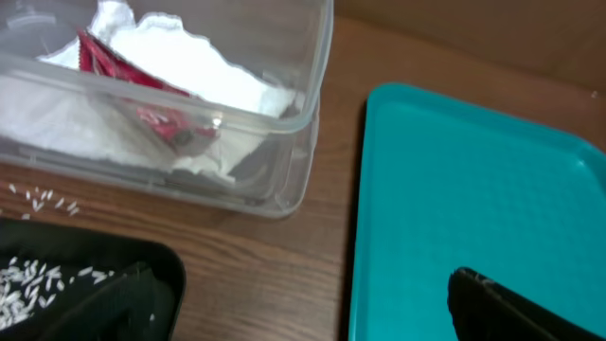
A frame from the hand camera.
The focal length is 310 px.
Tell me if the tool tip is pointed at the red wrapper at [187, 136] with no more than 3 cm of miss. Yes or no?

no

